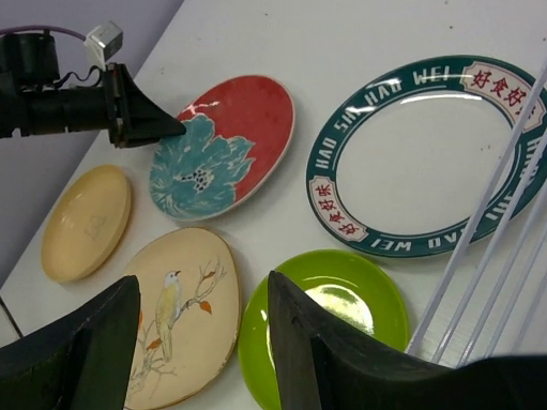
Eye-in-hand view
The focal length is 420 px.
You're trying to reach the dish rack at x=514, y=321. Move left or right? Answer: right
What's the depth of the green plate at x=346, y=283 in this frame? Answer in mm. Answer: 363
Sideways move to line up with the bird plate at x=184, y=270, please. Answer in mm. Answer: 32 to the left
Lateral shift needed to align the end effector with the green plate at x=346, y=283? Answer in mm. Answer: 116 to the right
how much further does the gripper need to advance to be level with the bird plate at x=184, y=270
Answer in mm. Answer: 194
How far is it, along the gripper's heading, from the fingertips to the dish rack at x=514, y=321? Answer in mm. Answer: 52
